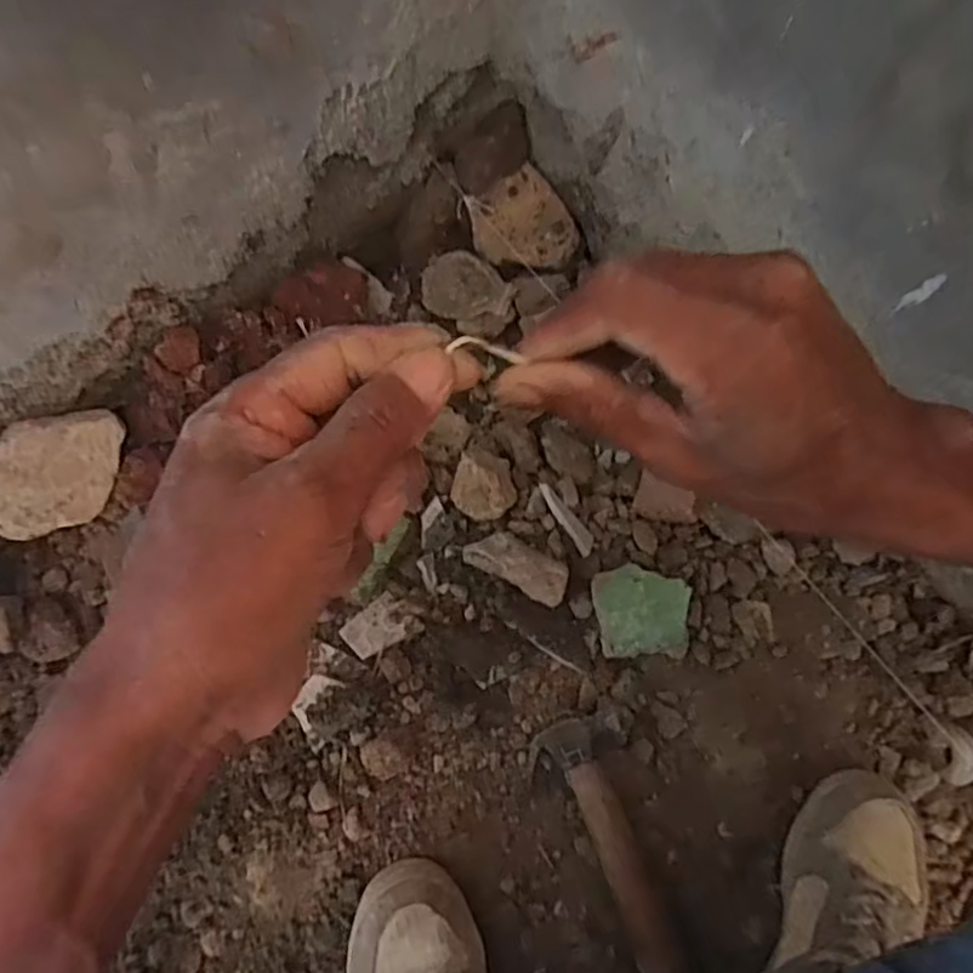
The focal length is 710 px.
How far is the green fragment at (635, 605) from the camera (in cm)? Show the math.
Edges: (591, 595), (691, 595)
Real size ≈ 8.8 cm
Apparent size = 691 - 591 = 100 px
Distance from the camera = focal length · real size / apparent size = 710 · 8.8 / 100 = 62.5 cm
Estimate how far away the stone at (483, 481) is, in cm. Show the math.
Edges: (483, 450), (483, 522)
Real size ≈ 6.5 cm
Apparent size = 522 - 450 = 72 px
Distance from the camera = focal length · real size / apparent size = 710 · 6.5 / 72 = 64.1 cm
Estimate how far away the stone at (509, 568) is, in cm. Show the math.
Edges: (465, 545), (564, 598)
Real size ≈ 9.8 cm
Apparent size = √((564 - 465)² + (598 - 545)²) = 112 px
Distance from the camera = focal length · real size / apparent size = 710 · 9.8 / 112 = 62.1 cm
